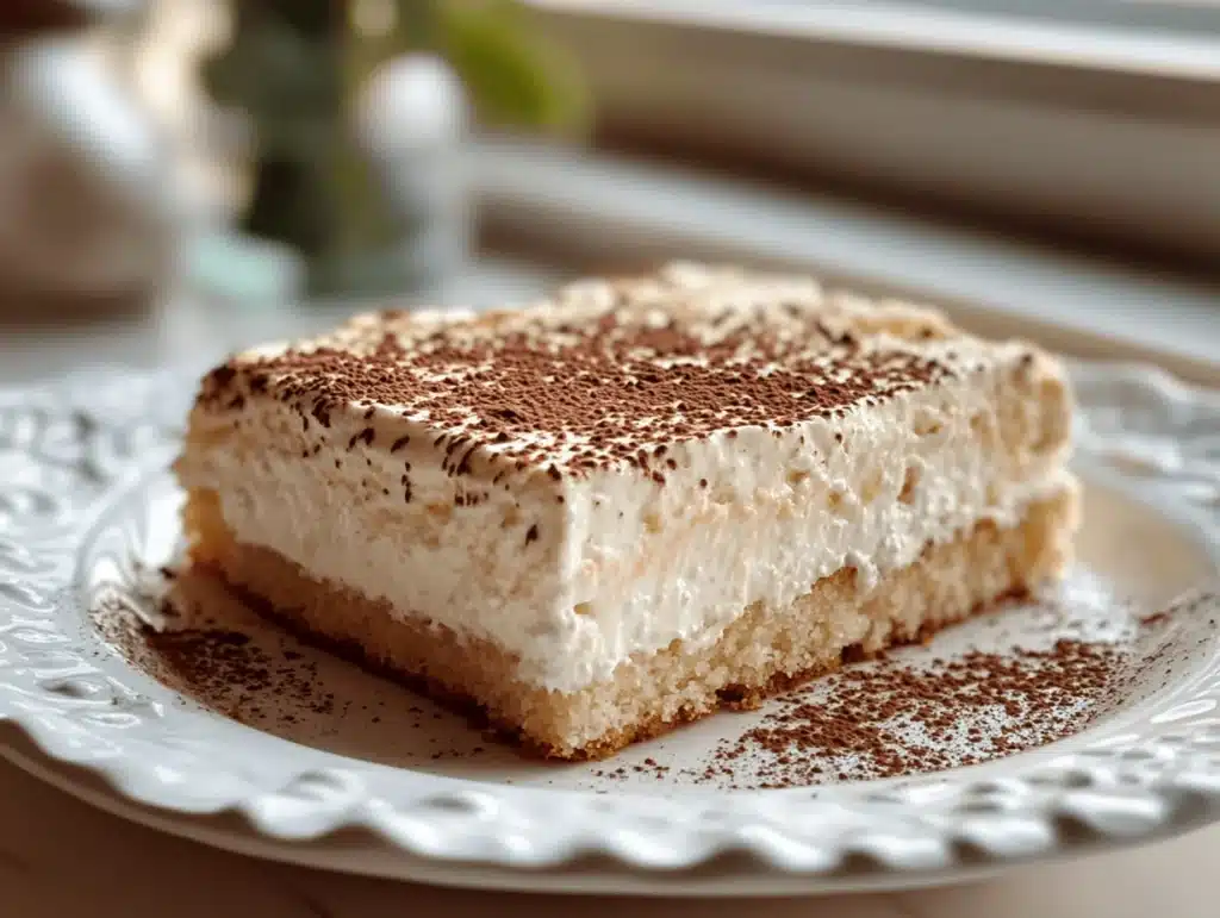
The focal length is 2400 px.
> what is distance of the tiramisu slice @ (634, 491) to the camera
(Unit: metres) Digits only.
0.30
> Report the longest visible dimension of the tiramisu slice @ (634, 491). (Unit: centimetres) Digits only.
12
